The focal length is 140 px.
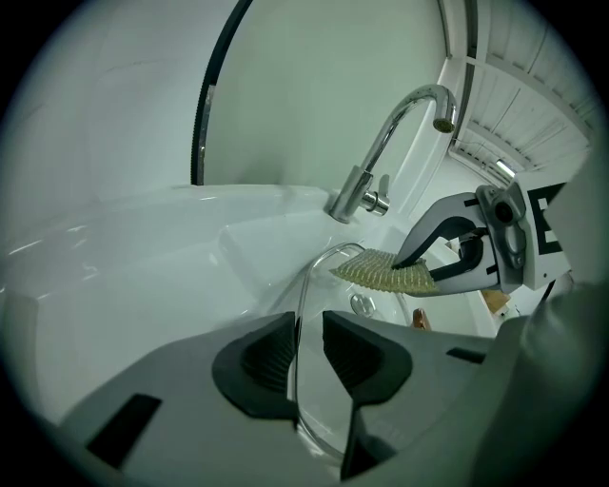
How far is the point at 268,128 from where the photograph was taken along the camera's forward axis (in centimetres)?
25.7

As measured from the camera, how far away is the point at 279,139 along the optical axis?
28.9 centimetres

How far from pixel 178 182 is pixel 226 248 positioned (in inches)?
3.33

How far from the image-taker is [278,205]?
0.636 feet

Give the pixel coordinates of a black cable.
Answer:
(205, 105)

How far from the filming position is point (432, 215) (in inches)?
4.53

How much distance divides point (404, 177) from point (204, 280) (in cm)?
170.6

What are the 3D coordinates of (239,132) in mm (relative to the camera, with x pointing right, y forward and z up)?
(-131, 225, 214)

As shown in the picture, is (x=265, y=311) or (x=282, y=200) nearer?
(x=265, y=311)

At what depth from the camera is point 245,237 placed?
0.154 meters

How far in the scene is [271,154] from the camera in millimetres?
301

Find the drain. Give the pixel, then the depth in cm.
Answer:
(363,305), 31.6 cm

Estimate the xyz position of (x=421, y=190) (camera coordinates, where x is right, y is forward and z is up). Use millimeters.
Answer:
(1392, 1426, 627)

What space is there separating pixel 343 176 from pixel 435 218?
50.2cm

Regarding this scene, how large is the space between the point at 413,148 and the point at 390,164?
1.664 feet

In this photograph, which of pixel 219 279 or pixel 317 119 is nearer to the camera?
pixel 219 279

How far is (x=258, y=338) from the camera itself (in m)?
0.061

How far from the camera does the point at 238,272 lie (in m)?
0.125
